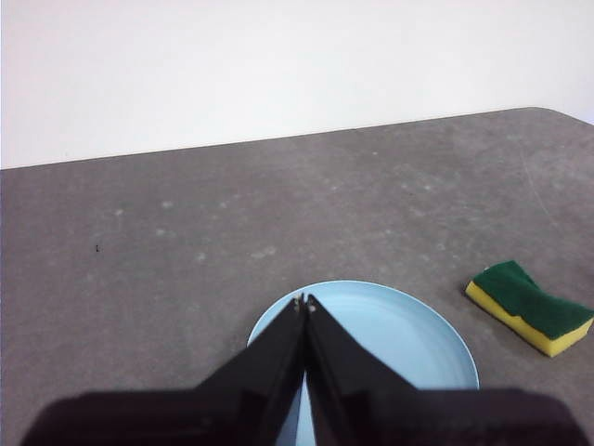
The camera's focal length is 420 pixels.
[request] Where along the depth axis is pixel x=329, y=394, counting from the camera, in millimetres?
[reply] roughly 85 millimetres
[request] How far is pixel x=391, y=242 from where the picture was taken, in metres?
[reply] roughly 0.56 metres
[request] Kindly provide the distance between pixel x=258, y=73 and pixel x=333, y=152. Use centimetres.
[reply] roughly 20 centimetres
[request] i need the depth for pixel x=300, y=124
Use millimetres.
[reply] roughly 839 millimetres
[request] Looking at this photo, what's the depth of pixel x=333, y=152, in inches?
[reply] roughly 31 inches
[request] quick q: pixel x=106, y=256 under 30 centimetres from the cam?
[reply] no
